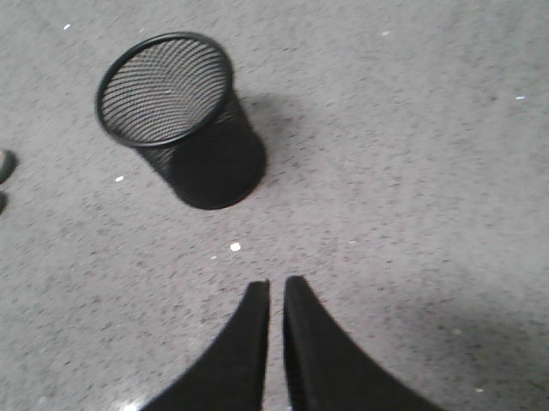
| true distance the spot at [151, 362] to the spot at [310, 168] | 175 mm |
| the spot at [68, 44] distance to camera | 450 mm |
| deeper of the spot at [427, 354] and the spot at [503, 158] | the spot at [503, 158] |
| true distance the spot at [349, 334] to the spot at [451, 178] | 129 mm |
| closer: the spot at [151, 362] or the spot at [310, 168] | the spot at [151, 362] |
